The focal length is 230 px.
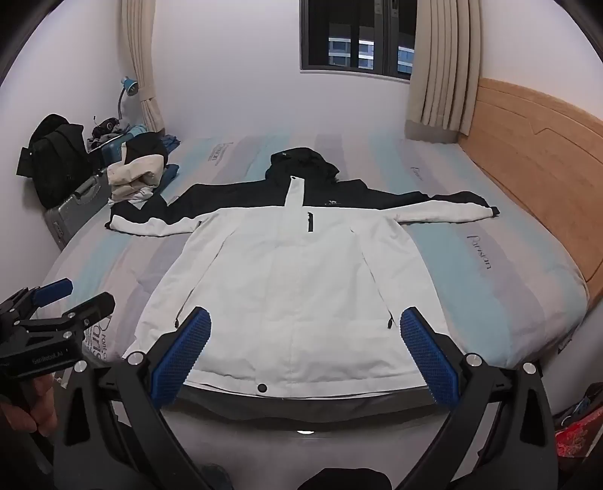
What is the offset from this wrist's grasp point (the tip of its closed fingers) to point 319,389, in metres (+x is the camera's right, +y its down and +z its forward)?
(0.021, 0.180, 0.172)

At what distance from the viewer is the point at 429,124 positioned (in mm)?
1060

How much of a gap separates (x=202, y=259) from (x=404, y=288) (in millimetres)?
437

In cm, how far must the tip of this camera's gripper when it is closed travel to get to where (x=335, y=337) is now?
25.4

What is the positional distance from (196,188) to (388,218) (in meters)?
0.617

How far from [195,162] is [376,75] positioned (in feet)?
3.684

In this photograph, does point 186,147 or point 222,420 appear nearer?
point 222,420

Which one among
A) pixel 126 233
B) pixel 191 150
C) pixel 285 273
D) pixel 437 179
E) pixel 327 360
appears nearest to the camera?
pixel 327 360

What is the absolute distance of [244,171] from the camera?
3.115 ft

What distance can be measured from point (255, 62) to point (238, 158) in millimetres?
625

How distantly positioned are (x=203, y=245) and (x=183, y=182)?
21.67 inches

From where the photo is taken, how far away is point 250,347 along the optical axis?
1.098 ft

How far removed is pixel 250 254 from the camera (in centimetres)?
50.6

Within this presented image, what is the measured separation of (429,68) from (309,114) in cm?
78.0

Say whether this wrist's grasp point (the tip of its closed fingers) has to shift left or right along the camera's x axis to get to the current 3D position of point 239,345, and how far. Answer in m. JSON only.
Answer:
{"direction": "left", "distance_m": 0.106}

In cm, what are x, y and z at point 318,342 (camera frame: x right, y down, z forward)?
(2.2, 15.3, 34.5)

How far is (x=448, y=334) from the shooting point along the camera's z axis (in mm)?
337

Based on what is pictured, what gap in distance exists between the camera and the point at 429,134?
3.889 feet

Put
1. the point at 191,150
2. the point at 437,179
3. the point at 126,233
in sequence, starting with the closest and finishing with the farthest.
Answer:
the point at 126,233, the point at 437,179, the point at 191,150

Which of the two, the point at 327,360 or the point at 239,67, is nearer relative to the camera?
the point at 327,360

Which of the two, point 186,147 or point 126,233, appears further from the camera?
point 186,147

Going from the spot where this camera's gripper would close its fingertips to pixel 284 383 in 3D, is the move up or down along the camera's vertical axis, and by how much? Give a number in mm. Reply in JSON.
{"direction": "down", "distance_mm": 172}

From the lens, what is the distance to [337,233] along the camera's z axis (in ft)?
1.805

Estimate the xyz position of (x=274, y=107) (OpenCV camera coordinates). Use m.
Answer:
(-0.177, -0.814, 1.191)

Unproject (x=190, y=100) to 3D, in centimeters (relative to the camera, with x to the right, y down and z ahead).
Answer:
(-72.5, -92.2, 112.7)

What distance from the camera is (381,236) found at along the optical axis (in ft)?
1.812

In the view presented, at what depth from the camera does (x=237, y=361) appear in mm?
318
